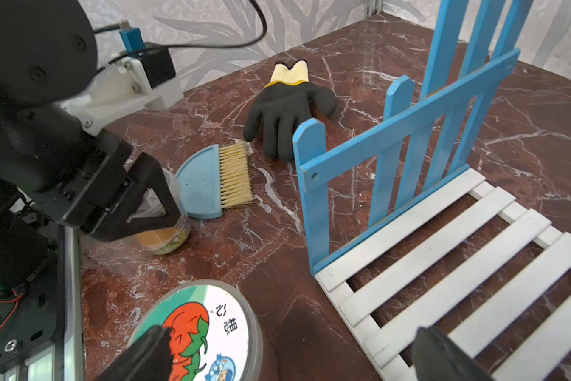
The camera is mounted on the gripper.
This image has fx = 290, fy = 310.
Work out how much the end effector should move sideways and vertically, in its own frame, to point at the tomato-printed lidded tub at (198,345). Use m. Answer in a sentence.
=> The in-plane displacement from the gripper axis to the tomato-printed lidded tub at (198,345) amounts to 0.058 m left and 0.077 m down.
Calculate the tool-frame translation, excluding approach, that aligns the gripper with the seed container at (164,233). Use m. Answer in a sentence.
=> The sideways and vertical offset from the gripper's axis to the seed container at (164,233) is 0.128 m left and 0.087 m down.
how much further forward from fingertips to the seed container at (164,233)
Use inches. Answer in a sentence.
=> Along the gripper's pointing direction, the seed container at (164,233) lies ahead of the fingertips by 6.5 in.
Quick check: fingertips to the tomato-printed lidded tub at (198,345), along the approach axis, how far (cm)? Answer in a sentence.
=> The fingertips would draw level with the tomato-printed lidded tub at (198,345) after a forward move of 5.0 cm.
